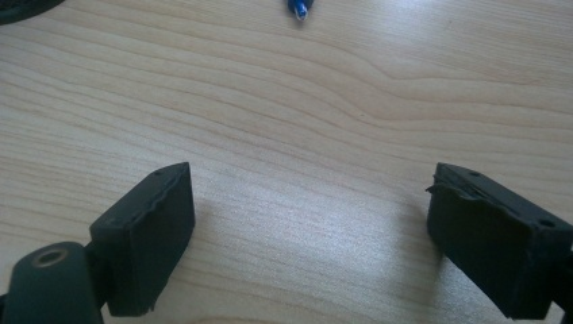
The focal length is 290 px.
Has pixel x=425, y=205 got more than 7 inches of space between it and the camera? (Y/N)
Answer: N
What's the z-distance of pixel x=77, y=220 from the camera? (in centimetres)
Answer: approximately 10.3 centimetres
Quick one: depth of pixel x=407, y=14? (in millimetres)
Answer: approximately 157 millimetres
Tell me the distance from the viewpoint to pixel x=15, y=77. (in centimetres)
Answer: approximately 13.5 centimetres
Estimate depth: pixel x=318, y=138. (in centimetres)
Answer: approximately 12.0 centimetres
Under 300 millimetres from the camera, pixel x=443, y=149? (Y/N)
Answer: Y
